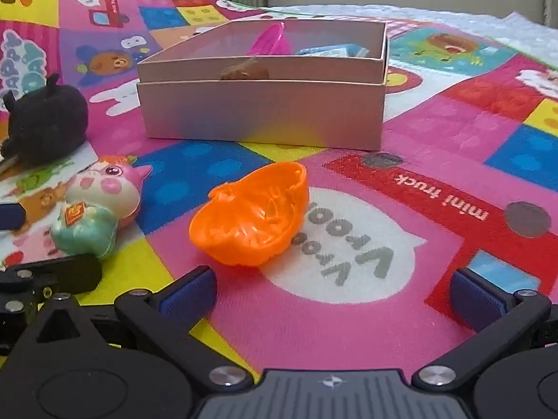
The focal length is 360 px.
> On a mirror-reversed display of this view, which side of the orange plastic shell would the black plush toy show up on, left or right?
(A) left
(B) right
(B)
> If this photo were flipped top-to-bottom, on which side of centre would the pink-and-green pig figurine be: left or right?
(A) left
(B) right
(A)
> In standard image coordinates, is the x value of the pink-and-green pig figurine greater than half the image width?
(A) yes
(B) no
(B)
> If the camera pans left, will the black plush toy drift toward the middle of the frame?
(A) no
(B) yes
(B)
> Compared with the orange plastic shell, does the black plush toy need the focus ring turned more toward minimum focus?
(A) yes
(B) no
(B)
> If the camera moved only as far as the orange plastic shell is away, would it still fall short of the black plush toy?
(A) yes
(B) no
(A)
